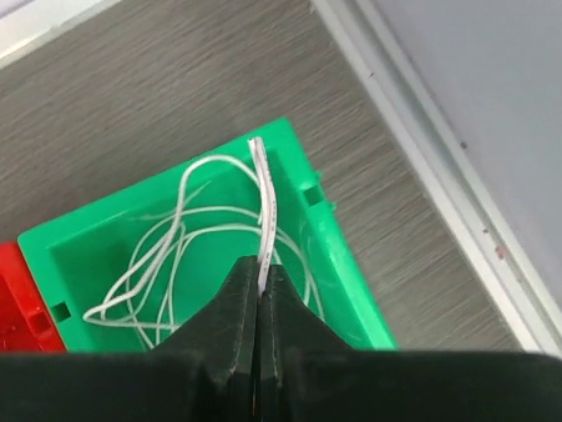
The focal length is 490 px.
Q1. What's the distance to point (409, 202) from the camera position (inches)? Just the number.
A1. 11.2

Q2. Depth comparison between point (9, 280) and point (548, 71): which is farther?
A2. point (548, 71)

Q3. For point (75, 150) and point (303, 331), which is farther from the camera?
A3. point (75, 150)

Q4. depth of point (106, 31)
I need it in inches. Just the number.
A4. 10.9

